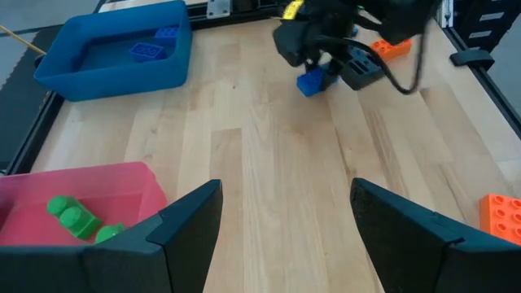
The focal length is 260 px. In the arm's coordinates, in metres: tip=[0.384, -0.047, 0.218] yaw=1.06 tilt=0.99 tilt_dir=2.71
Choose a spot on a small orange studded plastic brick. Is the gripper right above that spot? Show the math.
Small orange studded plastic brick: pixel (500, 207)
Where the gripper would land: (295, 286)
Offset right in the image ≈ 0.228 m
Offset up in the image ≈ 0.069 m
Image right, in the arm's axes = (cos(yaw), sin(yaw)) = (cos(1.06), sin(1.06)) = (0.489, 0.872)
Image up, in the arm's axes = (-sin(yaw), cos(yaw)) = (-0.872, 0.489)
Move = offset right · image right + offset up · image up = 0.228 · (0.489, 0.872) + 0.069 · (-0.872, 0.489) = (0.051, 0.233) m
Goal = tip + move = (0.384, -0.047) + (0.051, 0.233) = (0.435, 0.186) m
Distance to move = √(0.051² + 0.233²) = 0.239 m
Lined up (within 0.02 m)? 0.239 ≥ 0.02, so no
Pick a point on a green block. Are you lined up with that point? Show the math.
Green block: pixel (78, 220)
Where the gripper would land: (295, 286)
Offset right in the image ≈ -0.264 m
Offset up in the image ≈ 0.071 m
Image right, in the arm's axes = (cos(yaw), sin(yaw)) = (cos(1.06), sin(1.06)) = (0.489, 0.872)
Image up, in the arm's axes = (-sin(yaw), cos(yaw)) = (-0.872, 0.489)
Move = offset right · image right + offset up · image up = -0.264 · (0.489, 0.872) + 0.071 · (-0.872, 0.489) = (-0.191, -0.195) m
Goal = tip + move = (0.384, -0.047) + (-0.191, -0.195) = (0.193, -0.242) m
Distance to move = √((-0.191)² + (-0.195)²) = 0.273 m
Lined up (within 0.02 m)? 0.273 ≥ 0.02, so no
